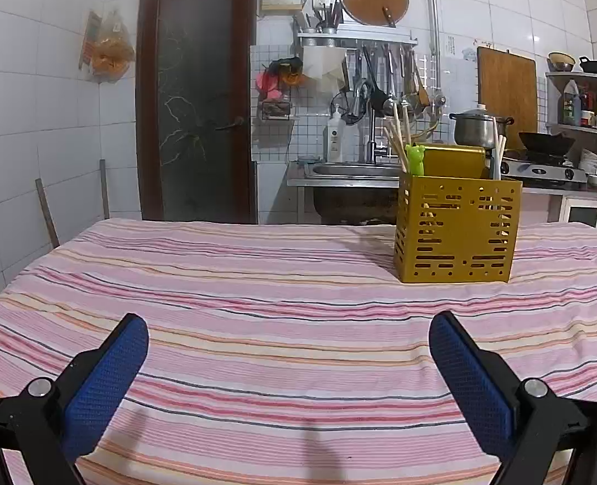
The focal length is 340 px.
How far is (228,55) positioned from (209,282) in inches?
59.99

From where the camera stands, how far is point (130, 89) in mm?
1551

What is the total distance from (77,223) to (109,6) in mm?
1244

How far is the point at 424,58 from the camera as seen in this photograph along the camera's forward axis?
58.81 inches

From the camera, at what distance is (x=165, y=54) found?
1.509 m

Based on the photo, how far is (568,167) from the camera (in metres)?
1.220

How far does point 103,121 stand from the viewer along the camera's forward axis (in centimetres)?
159.9

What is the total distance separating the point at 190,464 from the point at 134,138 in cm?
183.5

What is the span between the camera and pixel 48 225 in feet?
3.956

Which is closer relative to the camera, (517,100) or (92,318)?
(92,318)

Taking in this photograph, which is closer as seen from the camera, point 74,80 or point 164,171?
point 74,80

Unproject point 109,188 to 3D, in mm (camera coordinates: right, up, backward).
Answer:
(-1078, 298, -1726)

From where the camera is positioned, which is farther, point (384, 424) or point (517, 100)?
point (517, 100)

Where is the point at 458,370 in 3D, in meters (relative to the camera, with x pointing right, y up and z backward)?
(0.047, -0.038, -0.088)

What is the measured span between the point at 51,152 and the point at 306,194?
3.836 ft

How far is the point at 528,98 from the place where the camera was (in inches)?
60.28

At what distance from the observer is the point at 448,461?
0.161 meters

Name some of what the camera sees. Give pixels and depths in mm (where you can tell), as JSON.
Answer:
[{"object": "yellow perforated utensil holder", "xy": [457, 229], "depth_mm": 377}, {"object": "green frog-topped utensil", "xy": [415, 159], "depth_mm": 355}, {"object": "sink", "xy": [342, 170]}, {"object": "dark door", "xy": [198, 90], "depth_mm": 1582}]
